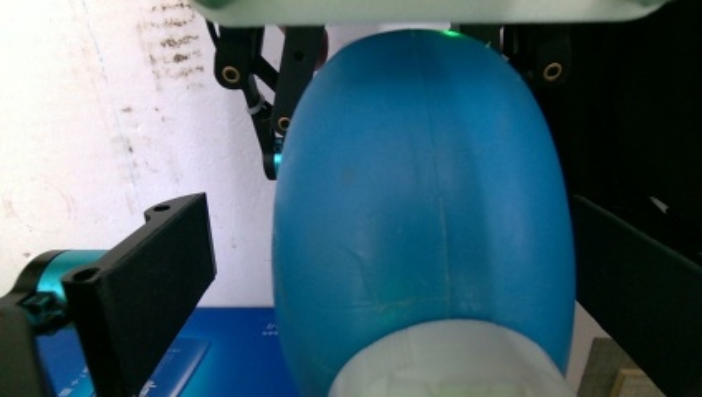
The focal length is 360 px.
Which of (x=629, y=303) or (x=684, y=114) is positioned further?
(x=684, y=114)

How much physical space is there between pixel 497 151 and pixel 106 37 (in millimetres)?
308

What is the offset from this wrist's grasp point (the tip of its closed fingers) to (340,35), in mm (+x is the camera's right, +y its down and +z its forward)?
(-18, -128, 150)

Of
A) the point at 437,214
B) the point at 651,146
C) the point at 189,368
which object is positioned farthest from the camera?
the point at 651,146

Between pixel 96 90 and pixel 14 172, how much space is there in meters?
0.11

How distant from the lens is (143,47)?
26.4 cm

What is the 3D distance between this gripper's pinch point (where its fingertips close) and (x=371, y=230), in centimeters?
5.8

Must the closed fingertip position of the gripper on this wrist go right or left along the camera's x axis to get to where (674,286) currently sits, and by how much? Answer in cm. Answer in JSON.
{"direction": "right", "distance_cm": 5.0}

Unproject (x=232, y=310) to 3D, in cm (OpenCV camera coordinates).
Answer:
(-11.1, 10.4, 33.5)

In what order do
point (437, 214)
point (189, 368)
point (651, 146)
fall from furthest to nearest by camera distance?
point (651, 146) > point (189, 368) > point (437, 214)

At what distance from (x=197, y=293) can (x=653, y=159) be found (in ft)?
1.19

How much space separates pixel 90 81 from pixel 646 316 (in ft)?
1.13

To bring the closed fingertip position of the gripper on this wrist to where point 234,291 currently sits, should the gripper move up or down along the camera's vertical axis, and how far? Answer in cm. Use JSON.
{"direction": "down", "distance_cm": 7.9}

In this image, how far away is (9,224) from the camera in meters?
0.31

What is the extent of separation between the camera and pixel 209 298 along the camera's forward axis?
33.5 cm

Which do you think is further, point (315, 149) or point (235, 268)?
point (235, 268)

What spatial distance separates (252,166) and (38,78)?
171 mm

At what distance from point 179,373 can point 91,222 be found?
15.3 cm

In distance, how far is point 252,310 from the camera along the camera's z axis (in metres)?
0.34

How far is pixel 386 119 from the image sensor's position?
60mm

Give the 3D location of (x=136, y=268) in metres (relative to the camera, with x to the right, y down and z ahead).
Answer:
(-0.040, 0.013, 0.067)

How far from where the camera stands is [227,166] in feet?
0.97

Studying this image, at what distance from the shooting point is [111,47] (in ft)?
0.87

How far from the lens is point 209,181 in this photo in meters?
0.30

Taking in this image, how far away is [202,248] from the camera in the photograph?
0.306 ft

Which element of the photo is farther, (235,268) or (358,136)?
(235,268)

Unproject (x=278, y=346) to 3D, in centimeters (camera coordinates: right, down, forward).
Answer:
(-5.8, 11.9, 28.9)
